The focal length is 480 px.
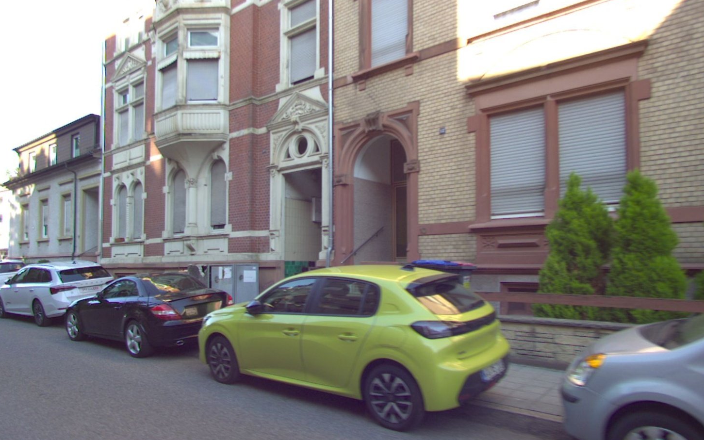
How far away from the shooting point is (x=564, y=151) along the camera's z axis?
9.24 meters

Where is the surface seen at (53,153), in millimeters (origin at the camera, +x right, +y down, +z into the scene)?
(-16146, -3535, 25059)

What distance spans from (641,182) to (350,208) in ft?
19.7

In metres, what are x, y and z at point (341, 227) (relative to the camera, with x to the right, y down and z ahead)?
(-0.26, 0.19, 11.98)

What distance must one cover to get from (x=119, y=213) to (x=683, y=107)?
60.6 feet

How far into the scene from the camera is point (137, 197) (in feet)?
60.7

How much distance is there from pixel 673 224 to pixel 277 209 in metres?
9.11

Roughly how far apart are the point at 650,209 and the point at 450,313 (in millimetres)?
4099

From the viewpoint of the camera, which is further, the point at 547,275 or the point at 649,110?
the point at 649,110

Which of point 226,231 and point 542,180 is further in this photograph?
point 226,231

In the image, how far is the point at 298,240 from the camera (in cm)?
1401

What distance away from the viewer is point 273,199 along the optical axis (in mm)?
13488

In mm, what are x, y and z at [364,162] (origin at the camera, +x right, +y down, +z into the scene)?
(308, -1450, 12793)

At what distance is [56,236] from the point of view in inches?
889

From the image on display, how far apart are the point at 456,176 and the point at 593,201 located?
3058mm

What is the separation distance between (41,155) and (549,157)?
25781mm

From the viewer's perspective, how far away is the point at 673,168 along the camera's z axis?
8.10 m

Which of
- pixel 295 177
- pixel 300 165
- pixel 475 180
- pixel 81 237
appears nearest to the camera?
pixel 475 180

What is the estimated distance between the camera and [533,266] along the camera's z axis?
9084 mm

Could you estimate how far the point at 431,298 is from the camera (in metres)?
4.52

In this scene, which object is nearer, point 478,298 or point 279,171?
point 478,298

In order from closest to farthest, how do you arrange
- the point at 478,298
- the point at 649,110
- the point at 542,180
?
the point at 478,298 < the point at 649,110 < the point at 542,180

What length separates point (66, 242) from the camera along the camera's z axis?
21.8 m
